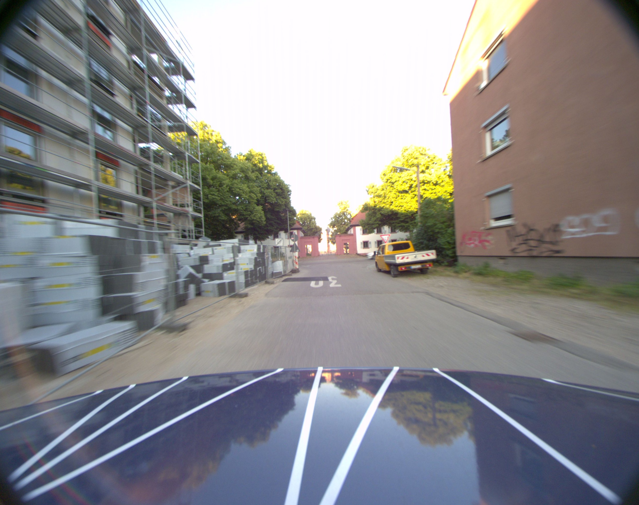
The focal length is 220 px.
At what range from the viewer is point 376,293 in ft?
28.3

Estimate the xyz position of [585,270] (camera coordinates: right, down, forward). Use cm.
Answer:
(681, 39, 576)

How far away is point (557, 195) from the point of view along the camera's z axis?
630 centimetres

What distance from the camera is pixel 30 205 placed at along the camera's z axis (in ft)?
25.3

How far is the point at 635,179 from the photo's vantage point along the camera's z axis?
15.6ft

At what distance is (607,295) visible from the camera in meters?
5.21

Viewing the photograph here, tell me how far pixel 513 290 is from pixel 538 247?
151cm

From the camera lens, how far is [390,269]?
12.7m

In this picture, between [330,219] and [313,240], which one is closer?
[313,240]

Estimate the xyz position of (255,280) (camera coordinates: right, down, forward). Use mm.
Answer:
(-3116, 1225, 10757)

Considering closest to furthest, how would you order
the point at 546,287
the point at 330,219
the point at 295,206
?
the point at 546,287
the point at 295,206
the point at 330,219

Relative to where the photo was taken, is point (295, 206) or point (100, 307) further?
point (295, 206)

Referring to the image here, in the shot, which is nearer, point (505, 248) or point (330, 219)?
point (505, 248)

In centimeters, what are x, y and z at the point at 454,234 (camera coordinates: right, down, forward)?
(690, -104, 1155)

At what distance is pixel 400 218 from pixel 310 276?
2601 cm

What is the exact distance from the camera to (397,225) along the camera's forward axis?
3570 cm

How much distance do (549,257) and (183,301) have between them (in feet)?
36.5

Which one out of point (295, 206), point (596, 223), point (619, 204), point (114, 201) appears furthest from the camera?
point (295, 206)

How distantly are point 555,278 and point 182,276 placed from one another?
40.6 ft

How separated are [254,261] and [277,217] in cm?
2916

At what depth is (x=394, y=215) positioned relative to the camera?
3586cm

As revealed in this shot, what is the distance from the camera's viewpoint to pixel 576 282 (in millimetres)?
5960

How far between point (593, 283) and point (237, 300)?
10.1 metres
